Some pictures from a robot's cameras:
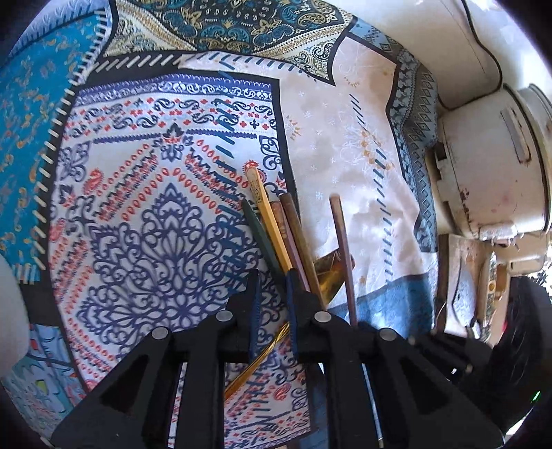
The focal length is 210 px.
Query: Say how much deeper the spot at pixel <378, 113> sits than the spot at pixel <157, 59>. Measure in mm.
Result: The spot at pixel <378, 113> is farther from the camera than the spot at pixel <157, 59> by 103 mm.
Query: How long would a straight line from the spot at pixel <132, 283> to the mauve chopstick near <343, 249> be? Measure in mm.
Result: distance from the spot at pixel <132, 283> to the mauve chopstick near <343, 249> is roughly 128 mm
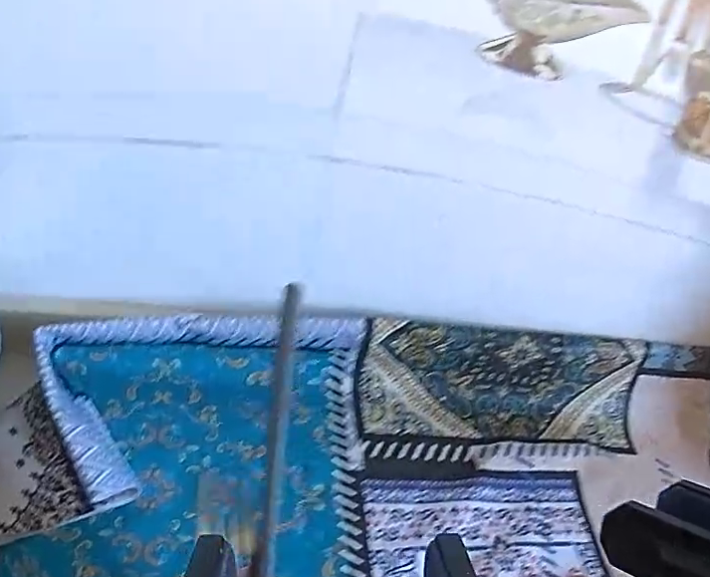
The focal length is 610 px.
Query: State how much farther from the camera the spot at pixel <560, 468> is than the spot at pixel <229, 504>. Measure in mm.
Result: With the spot at pixel <229, 504> set to zero depth, the spot at pixel <560, 468> sits at 73 mm.
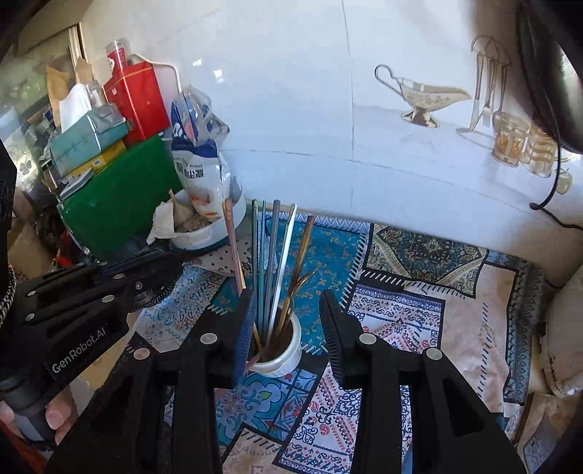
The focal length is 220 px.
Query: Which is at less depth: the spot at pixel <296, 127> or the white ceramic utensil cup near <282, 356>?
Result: Between the spot at pixel <296, 127> and the white ceramic utensil cup near <282, 356>, the one that comes first in depth is the white ceramic utensil cup near <282, 356>.
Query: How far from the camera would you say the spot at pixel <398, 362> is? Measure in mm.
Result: From the viewpoint of this photo, the spot at pixel <398, 362> is 64 mm away.
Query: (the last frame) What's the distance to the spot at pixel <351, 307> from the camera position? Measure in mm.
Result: Relative to the camera, the spot at pixel <351, 307> sits at a depth of 345 mm.
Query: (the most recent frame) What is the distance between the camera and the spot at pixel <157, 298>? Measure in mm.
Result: The depth at the spot at pixel <157, 298> is 359 mm.
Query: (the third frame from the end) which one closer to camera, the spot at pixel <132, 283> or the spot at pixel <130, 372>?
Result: Between the spot at pixel <132, 283> and the spot at pixel <130, 372>, the one more in the foreground is the spot at pixel <130, 372>.
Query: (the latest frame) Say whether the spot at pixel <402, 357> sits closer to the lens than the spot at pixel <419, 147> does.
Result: Yep
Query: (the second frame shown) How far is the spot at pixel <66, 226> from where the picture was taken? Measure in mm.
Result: The spot at pixel <66, 226> is at a depth of 372 mm.
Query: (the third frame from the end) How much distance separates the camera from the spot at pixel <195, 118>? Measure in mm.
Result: The picture puts the spot at pixel <195, 118> at a depth of 123 mm.
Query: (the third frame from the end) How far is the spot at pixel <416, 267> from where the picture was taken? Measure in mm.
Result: In camera coordinates, the spot at pixel <416, 267> has a depth of 190 mm.
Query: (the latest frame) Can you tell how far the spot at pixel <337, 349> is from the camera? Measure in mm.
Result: Along the camera's viewing axis, the spot at pixel <337, 349> is 76 mm out.
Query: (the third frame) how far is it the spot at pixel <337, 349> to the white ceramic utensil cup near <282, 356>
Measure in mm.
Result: The distance separating the spot at pixel <337, 349> and the white ceramic utensil cup near <282, 356> is roughly 170 mm.
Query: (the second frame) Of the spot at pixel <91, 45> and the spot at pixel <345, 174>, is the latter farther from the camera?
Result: Yep
